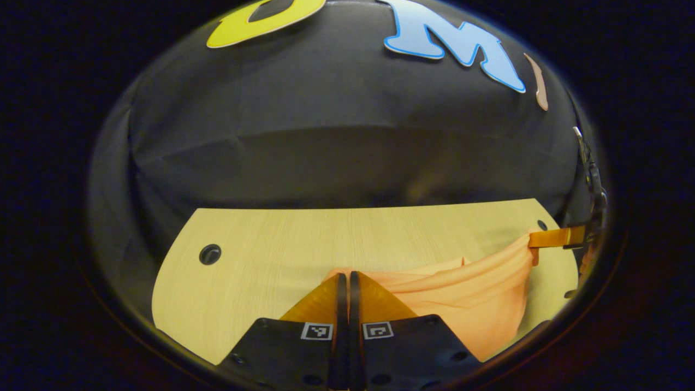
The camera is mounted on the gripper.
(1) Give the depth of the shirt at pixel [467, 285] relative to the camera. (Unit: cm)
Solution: Estimated at 19.9 centimetres.
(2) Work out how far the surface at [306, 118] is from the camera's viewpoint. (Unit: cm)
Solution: It's 30.5 centimetres away.
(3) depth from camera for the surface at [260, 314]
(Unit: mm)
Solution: The depth is 182 millimetres.
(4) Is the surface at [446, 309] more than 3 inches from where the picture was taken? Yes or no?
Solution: Yes.
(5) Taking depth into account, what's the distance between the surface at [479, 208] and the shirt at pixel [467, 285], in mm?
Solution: roughly 302 millimetres
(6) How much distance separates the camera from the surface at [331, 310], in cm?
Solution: About 8.4 centimetres.
